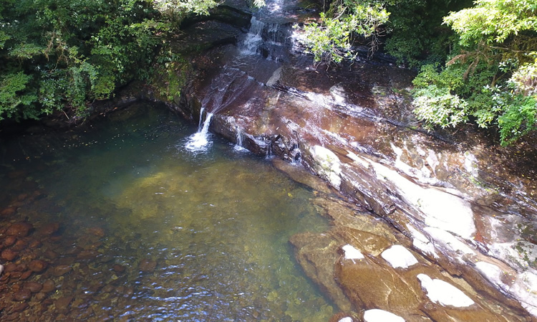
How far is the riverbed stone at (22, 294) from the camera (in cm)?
528.5
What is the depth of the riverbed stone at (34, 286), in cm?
543.0
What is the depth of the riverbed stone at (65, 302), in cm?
522.7
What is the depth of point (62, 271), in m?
5.77
